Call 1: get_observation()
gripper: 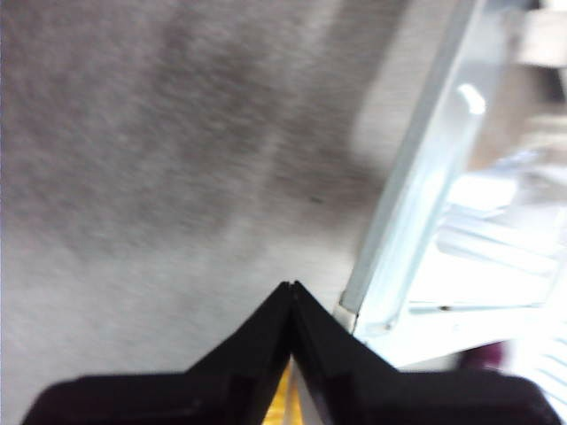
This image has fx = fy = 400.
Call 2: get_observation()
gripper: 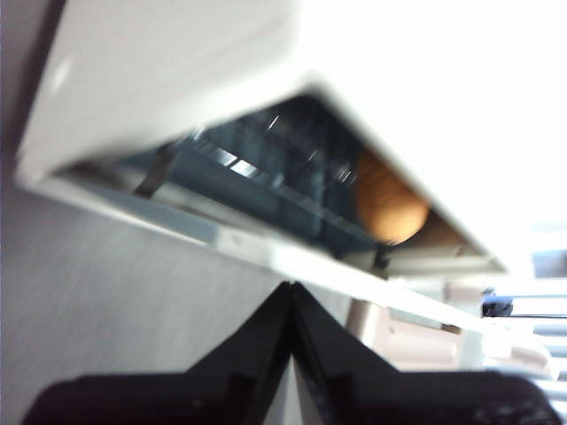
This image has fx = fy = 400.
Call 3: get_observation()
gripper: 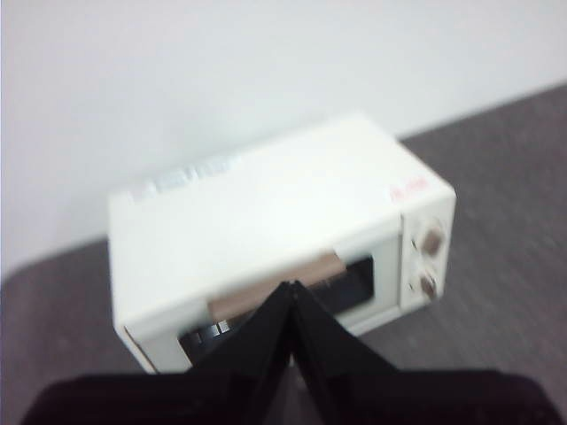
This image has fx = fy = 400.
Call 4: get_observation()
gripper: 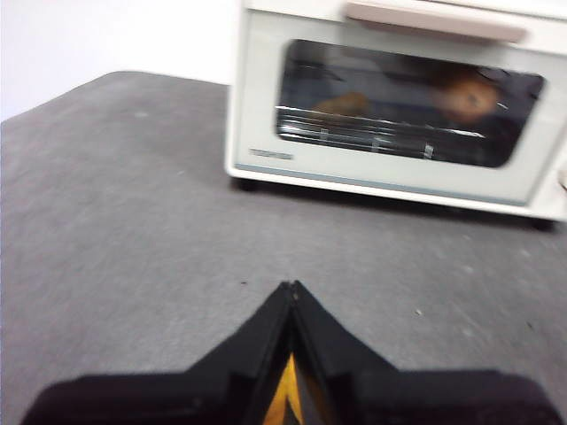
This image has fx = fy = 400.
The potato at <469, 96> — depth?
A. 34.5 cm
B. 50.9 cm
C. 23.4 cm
A
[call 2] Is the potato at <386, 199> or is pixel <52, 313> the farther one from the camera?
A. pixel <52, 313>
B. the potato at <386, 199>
B
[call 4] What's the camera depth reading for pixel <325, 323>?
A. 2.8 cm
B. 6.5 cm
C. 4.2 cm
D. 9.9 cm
D
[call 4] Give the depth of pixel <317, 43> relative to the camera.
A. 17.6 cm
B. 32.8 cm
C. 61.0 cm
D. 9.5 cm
B
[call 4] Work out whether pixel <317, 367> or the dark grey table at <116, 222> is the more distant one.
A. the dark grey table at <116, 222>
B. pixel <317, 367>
A
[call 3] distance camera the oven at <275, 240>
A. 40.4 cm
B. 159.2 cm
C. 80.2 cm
A
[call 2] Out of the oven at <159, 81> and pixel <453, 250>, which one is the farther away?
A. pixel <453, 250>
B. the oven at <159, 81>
A
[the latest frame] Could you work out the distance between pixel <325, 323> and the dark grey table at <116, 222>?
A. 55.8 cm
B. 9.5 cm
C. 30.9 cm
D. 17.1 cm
C
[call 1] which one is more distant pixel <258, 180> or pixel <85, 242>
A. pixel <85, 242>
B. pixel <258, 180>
B
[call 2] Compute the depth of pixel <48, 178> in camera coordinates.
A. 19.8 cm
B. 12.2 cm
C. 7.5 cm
A
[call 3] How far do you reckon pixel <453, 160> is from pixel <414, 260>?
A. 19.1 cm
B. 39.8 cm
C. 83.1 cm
B
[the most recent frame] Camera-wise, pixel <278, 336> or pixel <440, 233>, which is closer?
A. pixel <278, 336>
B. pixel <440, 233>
A
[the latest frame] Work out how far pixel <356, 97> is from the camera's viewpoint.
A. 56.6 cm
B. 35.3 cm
B
